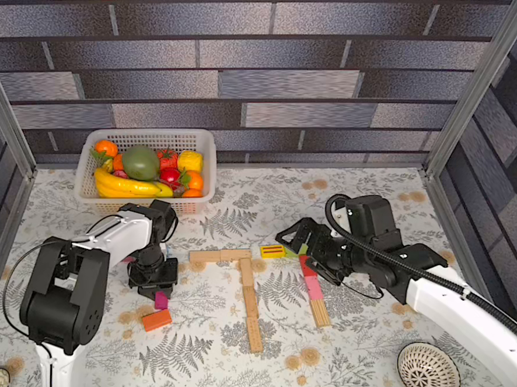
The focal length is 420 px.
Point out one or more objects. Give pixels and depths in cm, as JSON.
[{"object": "pink block", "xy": [313, 284], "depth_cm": 98.5}, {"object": "wood block near blue", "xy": [246, 266], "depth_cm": 101.7}, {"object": "yellow toy pepper", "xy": [192, 161], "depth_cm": 116.0}, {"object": "white plastic basket", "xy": [203, 140], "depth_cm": 117.1}, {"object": "white perforated bowl", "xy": [427, 370], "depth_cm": 84.9}, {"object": "red toy fruit", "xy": [170, 160], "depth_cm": 116.8}]
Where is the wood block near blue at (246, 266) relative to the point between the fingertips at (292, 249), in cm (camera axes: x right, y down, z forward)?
-7.4, 5.9, 18.4
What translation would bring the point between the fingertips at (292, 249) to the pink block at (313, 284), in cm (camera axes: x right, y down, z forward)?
7.8, 9.6, 15.1
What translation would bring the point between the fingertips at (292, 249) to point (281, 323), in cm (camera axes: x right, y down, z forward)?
-0.4, 17.3, 9.9
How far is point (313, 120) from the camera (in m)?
1.165
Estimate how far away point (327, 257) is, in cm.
73.0
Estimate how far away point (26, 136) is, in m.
1.192
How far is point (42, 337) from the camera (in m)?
0.567
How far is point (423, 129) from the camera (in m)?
1.186
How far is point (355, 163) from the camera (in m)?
1.282
